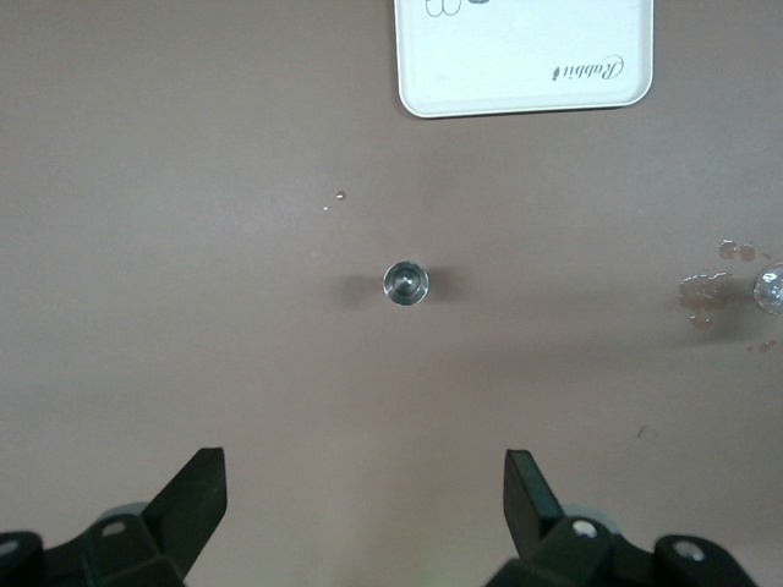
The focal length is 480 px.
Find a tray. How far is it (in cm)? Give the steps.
Location: (526, 59)
Edges: (397, 59), (653, 59)
Size in the image = 653 - 397 = 256 px
Actual size ≈ 31.4 cm
Distance from the camera = focal length × actual size / size in the image = 480 × 31.4 / 256 = 58.9 cm
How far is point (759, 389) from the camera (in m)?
0.624
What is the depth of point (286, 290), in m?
0.622
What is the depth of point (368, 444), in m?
0.646
